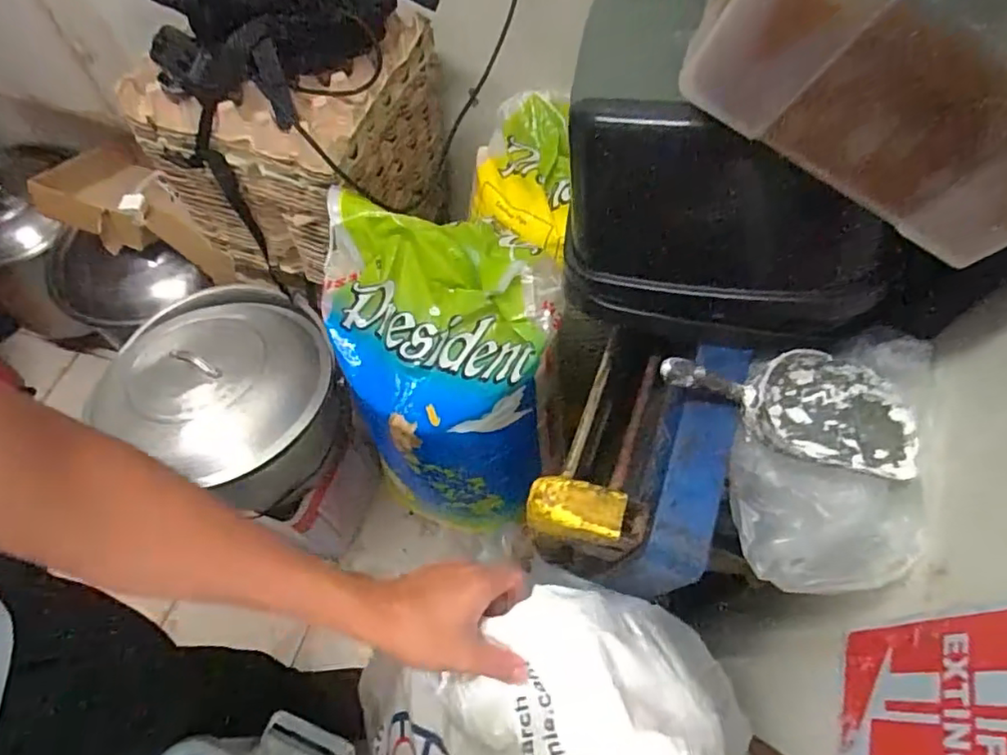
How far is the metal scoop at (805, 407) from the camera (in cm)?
51.1
